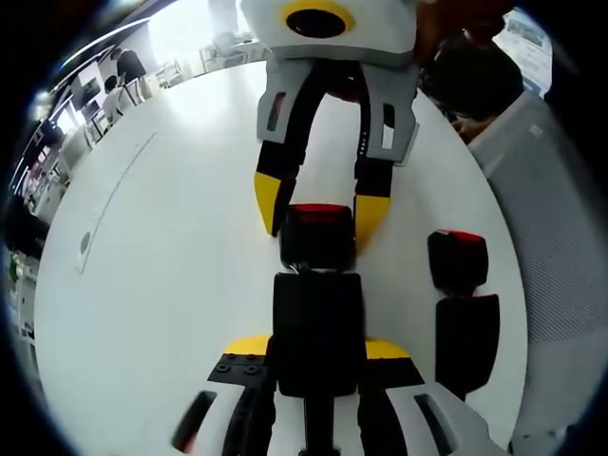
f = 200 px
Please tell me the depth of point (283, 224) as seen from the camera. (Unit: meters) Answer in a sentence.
Point (283, 224) lies at roughly 0.134 meters from the camera.
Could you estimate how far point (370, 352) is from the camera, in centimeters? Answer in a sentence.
The distance between the lens and point (370, 352) is 8.3 centimeters.
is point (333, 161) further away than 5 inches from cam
Yes
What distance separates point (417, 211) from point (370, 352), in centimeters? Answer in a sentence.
distance from point (417, 211) to point (370, 352) is roughly 13.4 centimeters
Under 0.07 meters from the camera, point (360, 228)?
No
